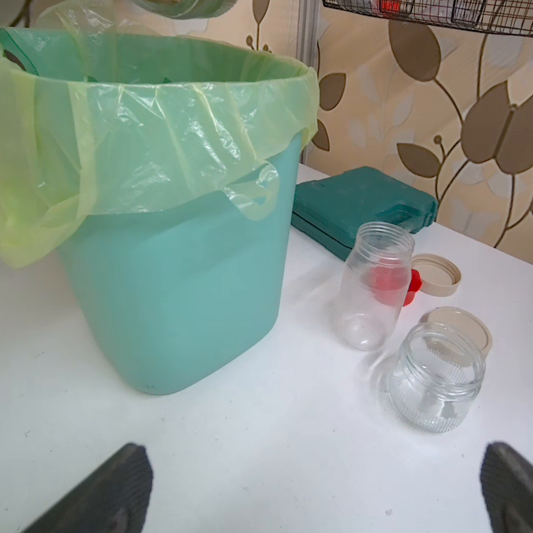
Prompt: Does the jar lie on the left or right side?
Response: right

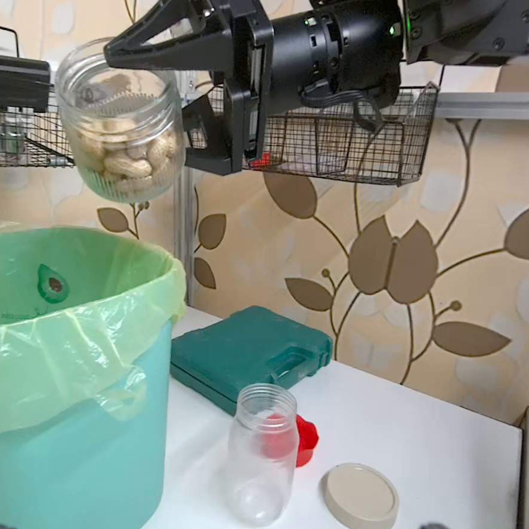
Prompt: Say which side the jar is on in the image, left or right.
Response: left

